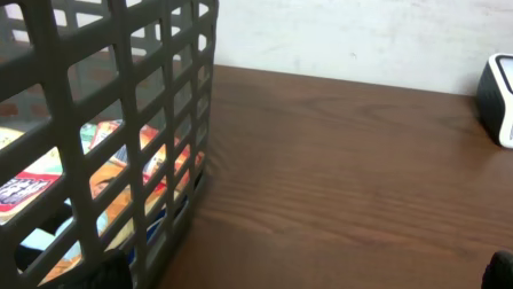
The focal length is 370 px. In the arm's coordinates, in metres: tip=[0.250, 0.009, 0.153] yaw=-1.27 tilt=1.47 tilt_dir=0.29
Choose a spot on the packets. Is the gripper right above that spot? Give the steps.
Packets: pixel (29, 181)
Going straight down, the gripper lands: below the picture
Error right in the picture ≈ -0.176 m
Error up in the picture ≈ 0.132 m
Picture right, in the arm's axes = (cos(yaw), sin(yaw)) = (cos(-1.27), sin(-1.27)) = (0.296, -0.955)
Picture up, in the arm's axes = (-sin(yaw), cos(yaw)) = (0.955, 0.296)
Move = error right × picture right + error up × picture up = -0.176 × (0.296, -0.955) + 0.132 × (0.955, 0.296) = (0.074, 0.207) m
New position = tip + move = (0.250, 0.009) + (0.074, 0.207) = (0.324, 0.216) m
Distance to move = √(0.074² + 0.207²) = 0.220 m
Lined up (within 0.02 m)? 0.220 ≥ 0.02, so no
